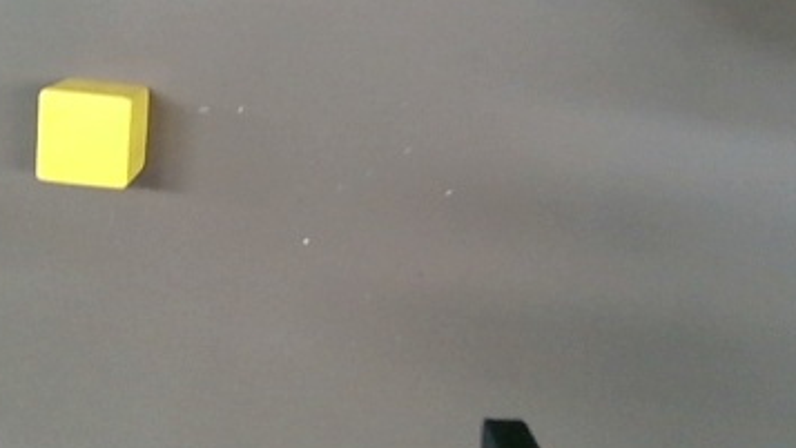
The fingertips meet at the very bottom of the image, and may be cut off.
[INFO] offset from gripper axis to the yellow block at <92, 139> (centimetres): left by 9.3, up by 1.8
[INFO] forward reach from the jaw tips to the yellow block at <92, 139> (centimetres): 29.9
